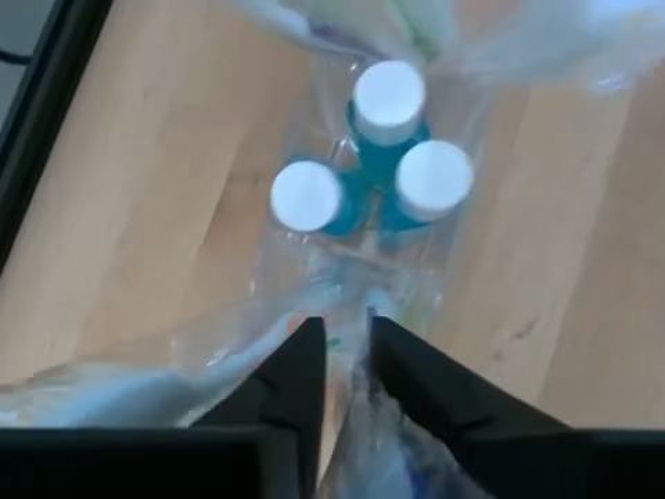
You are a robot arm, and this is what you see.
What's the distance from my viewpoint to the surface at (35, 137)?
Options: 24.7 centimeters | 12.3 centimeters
24.7 centimeters
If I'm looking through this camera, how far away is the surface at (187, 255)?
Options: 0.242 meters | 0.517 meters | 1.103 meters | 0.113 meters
0.242 meters
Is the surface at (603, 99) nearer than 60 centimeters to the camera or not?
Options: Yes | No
Yes
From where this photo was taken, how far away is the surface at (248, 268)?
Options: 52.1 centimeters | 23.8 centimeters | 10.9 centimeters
23.8 centimeters
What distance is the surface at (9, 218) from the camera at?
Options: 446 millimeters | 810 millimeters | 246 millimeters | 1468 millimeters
246 millimeters
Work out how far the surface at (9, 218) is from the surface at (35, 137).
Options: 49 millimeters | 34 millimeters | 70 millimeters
49 millimeters
